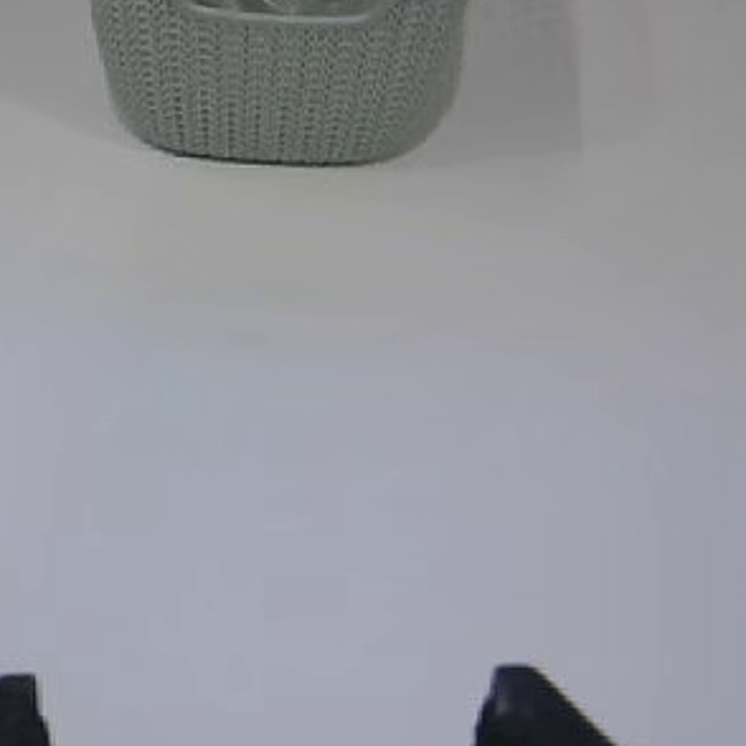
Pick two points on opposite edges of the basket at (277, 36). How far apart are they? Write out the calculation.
True size: about 13.8 cm
Edges: (92, 25), (463, 25)
Size in pixels = 463 - 92 = 371 px
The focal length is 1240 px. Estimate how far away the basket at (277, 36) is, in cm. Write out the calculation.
Distance = focal length * true size / size in pixels = 1240 * 13.8 / 371 = 46.1 cm
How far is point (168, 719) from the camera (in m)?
0.357
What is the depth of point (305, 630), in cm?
37.7
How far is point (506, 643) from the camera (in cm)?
37.8
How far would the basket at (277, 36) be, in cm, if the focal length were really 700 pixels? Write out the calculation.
Distance = focal length * true size / size in pixels = 700 * 13.8 / 371 = 26.0 cm
